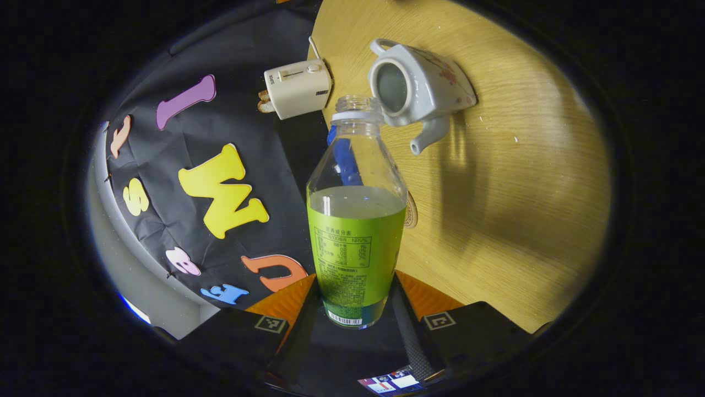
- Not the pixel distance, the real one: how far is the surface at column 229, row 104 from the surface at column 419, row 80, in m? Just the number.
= 0.702
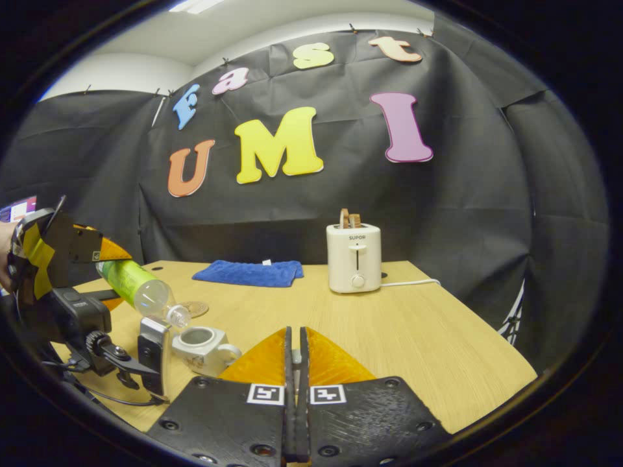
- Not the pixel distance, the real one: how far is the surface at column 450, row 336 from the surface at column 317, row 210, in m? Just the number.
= 0.551
